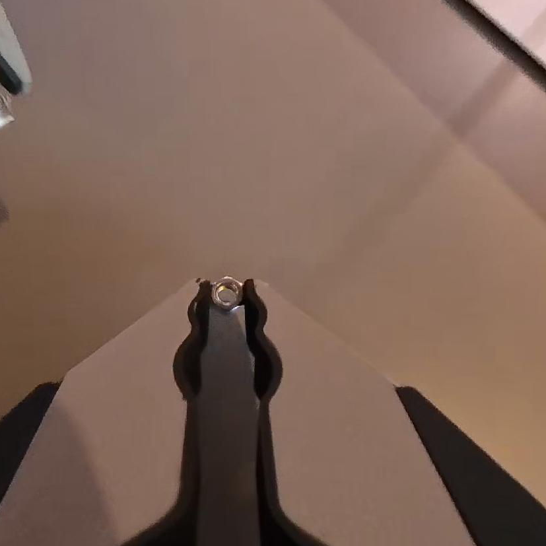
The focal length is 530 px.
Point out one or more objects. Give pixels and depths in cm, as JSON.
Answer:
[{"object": "nut", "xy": [224, 293], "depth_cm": 16.8}]

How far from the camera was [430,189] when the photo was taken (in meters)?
0.19

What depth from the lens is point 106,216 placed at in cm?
17.9

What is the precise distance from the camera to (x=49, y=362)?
157 mm

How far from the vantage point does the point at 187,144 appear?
19.3cm

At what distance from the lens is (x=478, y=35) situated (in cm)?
22.3

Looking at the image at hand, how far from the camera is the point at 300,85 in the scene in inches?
8.15

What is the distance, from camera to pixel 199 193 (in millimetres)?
185

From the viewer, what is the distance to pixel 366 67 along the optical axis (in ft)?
0.70
